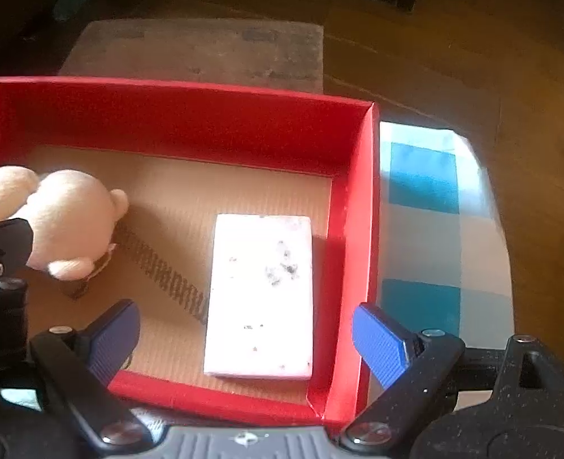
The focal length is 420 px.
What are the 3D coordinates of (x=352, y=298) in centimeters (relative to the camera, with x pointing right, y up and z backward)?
(3.8, -3.6, -21.9)

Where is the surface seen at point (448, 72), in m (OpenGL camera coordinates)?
(0.342, 0.310, -0.761)

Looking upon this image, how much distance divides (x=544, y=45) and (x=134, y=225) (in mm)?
1079

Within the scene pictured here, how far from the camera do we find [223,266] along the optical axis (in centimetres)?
24.9

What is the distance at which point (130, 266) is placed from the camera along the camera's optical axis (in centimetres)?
26.5

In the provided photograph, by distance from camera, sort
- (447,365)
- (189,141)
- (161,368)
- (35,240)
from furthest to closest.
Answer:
(189,141) → (161,368) → (35,240) → (447,365)

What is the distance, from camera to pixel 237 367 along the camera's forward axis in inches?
8.72

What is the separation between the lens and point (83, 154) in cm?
30.1

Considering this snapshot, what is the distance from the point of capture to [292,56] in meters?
0.388

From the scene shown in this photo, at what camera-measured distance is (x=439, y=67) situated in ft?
2.514

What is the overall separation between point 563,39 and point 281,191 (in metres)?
1.094

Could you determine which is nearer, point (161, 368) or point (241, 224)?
point (161, 368)

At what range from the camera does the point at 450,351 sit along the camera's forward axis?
3.41 inches

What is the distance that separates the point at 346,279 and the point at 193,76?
0.244 metres

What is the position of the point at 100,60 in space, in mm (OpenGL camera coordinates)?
(-184, 174, -381)

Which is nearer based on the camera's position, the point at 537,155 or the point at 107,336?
the point at 107,336

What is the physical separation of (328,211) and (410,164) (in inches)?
3.13

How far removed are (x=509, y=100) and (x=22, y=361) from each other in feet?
2.933

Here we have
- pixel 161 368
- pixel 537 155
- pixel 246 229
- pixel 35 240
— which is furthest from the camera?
pixel 537 155

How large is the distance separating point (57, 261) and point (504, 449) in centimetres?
22.7

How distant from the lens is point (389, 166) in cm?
31.0

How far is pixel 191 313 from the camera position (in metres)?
0.252

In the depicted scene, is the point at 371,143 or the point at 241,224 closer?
the point at 371,143
